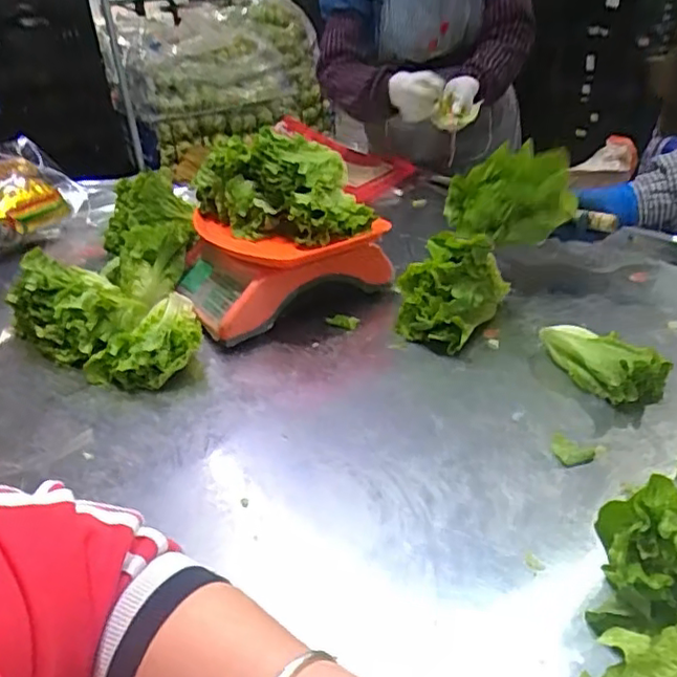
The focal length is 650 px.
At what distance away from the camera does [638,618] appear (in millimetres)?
477

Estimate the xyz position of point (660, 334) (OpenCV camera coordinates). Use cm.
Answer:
(44.0, -0.5, 88.4)

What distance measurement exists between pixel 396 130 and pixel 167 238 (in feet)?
2.159

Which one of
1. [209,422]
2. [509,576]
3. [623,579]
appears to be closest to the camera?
[623,579]

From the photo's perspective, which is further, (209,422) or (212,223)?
(212,223)

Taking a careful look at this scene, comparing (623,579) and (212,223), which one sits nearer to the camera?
(623,579)

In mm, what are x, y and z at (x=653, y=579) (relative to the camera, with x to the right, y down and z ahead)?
(223, 170, 459)

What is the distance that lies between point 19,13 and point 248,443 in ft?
6.853

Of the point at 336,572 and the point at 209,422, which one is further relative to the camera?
the point at 209,422

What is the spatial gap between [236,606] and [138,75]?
253.4cm

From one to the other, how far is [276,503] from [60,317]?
1.540ft

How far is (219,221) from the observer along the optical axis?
3.420 ft

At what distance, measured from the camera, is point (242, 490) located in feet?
2.209

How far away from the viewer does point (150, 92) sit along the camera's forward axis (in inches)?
96.45

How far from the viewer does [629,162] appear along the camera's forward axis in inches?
73.85

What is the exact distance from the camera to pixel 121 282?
3.440ft

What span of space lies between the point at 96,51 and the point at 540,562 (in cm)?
217.0

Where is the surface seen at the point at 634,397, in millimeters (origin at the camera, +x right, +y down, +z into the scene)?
(332, 66, 726)

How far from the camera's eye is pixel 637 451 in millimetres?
669

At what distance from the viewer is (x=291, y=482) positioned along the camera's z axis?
2.228 ft

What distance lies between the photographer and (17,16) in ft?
7.090

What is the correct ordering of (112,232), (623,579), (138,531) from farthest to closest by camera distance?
1. (112,232)
2. (623,579)
3. (138,531)

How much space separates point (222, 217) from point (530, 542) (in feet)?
2.267
